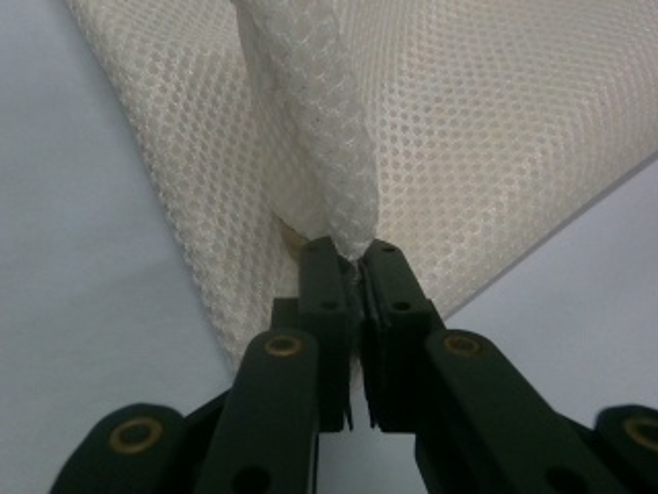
Along the viewing direction, how far away is the point at [5, 276]?
10.8 centimeters
Along the viewing direction, how far away is the point at [99, 309]?
11.3 centimeters
Along the viewing direction, how far away is the point at [151, 326]?
11.6 centimeters
